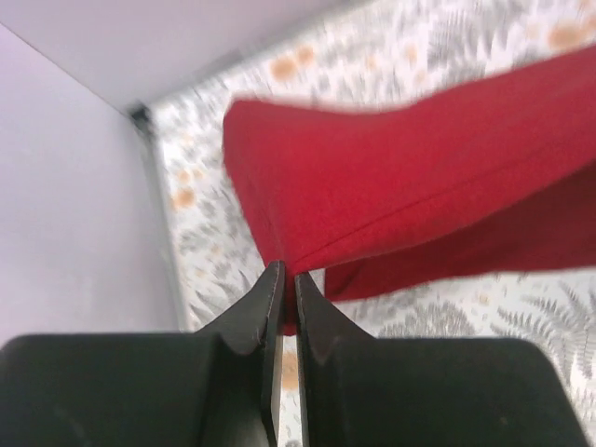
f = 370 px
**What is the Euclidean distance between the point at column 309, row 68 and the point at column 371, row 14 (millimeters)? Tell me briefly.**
Straight line: 126 millimeters.

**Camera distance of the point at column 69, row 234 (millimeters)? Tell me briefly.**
Approximately 415 millimeters.

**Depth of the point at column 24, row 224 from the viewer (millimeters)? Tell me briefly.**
Approximately 362 millimeters.

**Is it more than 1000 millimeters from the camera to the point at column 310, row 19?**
No

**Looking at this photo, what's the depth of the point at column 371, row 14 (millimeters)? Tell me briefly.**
Approximately 562 millimeters.

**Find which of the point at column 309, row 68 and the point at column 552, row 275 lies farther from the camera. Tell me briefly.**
The point at column 309, row 68, it's more distant.

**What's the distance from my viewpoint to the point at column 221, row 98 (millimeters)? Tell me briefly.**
Maybe 602 millimeters.

